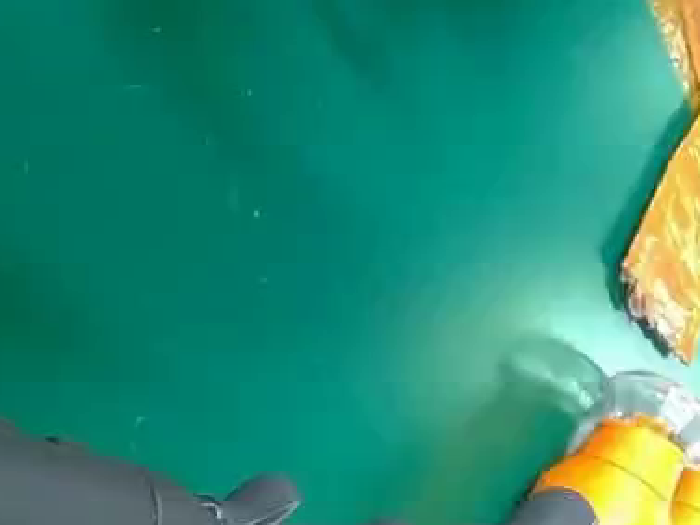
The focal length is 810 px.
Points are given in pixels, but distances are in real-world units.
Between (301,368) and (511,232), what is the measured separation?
11.9 cm

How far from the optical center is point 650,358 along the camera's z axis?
1.516ft

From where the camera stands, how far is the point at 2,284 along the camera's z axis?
212 mm

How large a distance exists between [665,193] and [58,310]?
31.5 cm

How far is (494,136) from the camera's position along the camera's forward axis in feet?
1.074

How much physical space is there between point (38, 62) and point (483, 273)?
0.198 meters

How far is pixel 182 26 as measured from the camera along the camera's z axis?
231mm

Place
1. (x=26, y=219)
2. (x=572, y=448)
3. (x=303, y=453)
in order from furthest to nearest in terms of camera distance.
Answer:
(x=572, y=448) > (x=303, y=453) > (x=26, y=219)

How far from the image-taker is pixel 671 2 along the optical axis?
1.279ft

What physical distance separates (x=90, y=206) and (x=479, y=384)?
0.200 metres

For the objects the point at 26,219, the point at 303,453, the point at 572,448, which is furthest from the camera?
the point at 572,448

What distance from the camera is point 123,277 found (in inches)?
9.21

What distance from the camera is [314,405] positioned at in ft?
0.967

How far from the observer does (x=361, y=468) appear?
1.047ft

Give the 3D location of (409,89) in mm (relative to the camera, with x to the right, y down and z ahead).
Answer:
(22, -61, 291)

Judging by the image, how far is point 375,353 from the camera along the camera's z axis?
0.309 meters

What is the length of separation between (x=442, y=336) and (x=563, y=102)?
116mm

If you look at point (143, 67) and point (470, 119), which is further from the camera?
point (470, 119)

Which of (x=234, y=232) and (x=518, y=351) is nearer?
(x=234, y=232)

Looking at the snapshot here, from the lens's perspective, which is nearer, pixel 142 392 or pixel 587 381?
pixel 142 392

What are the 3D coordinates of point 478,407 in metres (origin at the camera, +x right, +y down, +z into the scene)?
(0.059, 0.067, 0.362)

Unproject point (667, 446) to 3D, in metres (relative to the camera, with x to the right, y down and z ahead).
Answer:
(0.159, 0.092, 0.385)

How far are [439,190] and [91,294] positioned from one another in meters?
0.140
